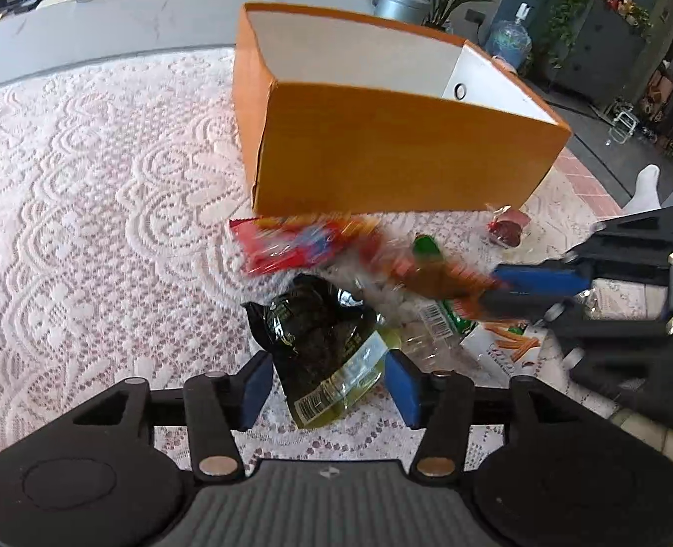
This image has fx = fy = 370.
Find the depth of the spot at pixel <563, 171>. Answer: approximately 0.494 m
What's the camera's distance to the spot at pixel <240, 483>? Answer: approximately 0.058 m
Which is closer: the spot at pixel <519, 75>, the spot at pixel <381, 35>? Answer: the spot at pixel <381, 35>
